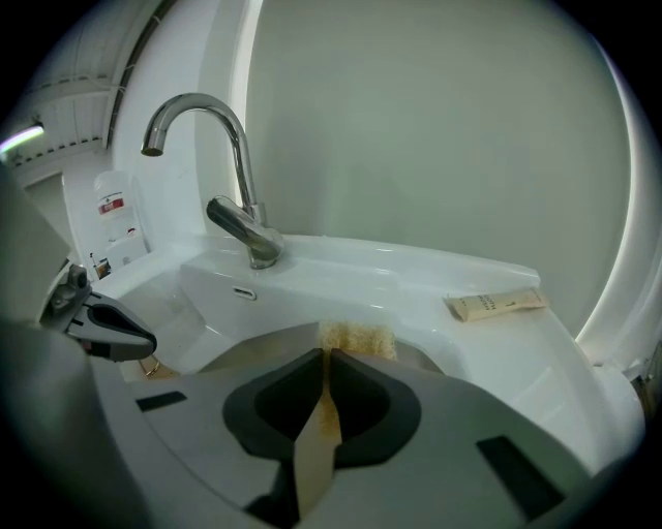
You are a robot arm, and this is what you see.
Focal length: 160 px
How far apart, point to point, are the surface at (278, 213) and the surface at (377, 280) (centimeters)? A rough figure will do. The distance is about 35 cm.
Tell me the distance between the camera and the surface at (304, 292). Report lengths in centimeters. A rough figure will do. About 20 cm.
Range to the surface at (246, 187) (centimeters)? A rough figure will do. I'd say 21 cm.
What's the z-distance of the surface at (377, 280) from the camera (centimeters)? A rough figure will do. It's about 22 cm away.
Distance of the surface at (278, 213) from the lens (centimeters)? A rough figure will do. I'd say 43 cm.
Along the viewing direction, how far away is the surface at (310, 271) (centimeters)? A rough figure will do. 25 cm from the camera.
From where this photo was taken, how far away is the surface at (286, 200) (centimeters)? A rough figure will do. Roughly 41 cm.
